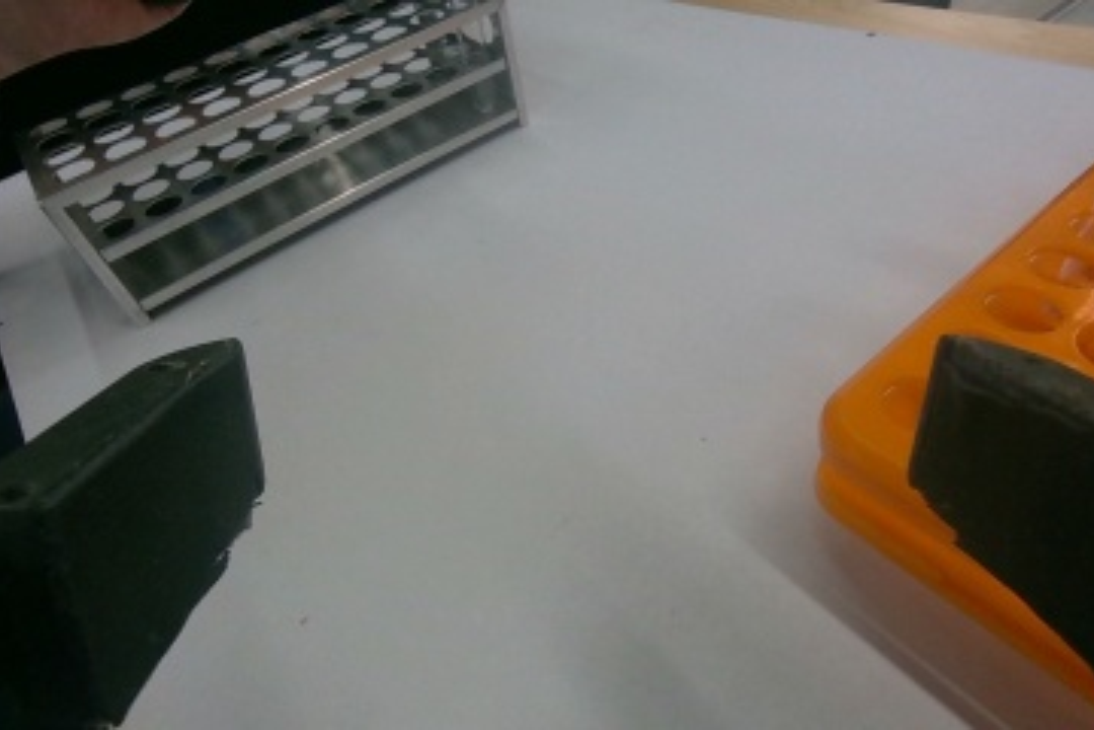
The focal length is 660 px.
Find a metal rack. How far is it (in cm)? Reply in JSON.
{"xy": [186, 171], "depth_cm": 33.4}
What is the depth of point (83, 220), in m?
0.29
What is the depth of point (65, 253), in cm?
38.9
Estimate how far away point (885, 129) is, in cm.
32.8
